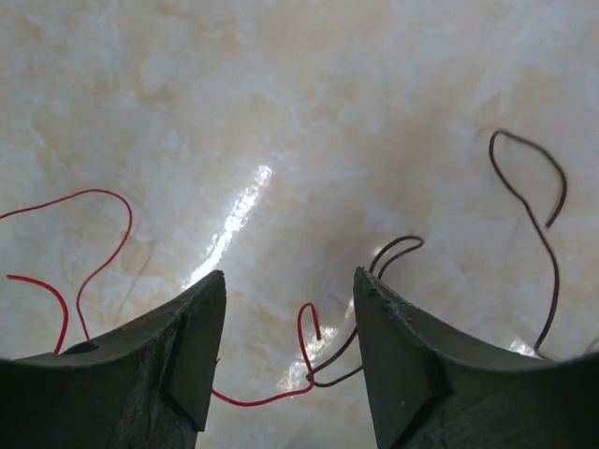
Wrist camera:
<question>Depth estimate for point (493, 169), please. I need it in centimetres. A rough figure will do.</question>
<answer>about 19 cm</answer>
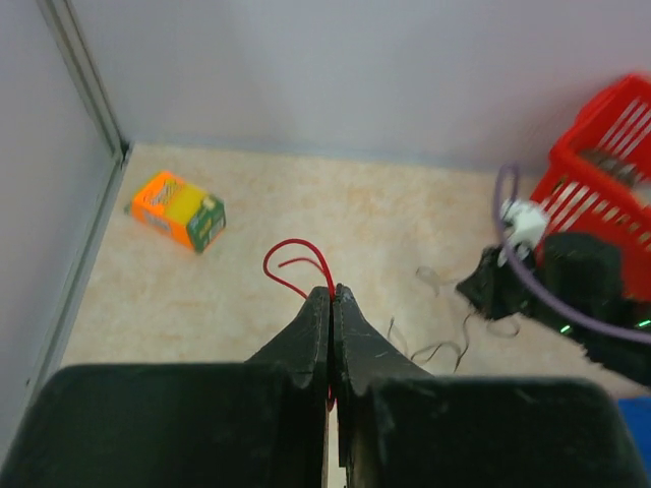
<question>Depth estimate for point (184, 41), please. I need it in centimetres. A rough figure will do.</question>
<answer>about 60 cm</answer>
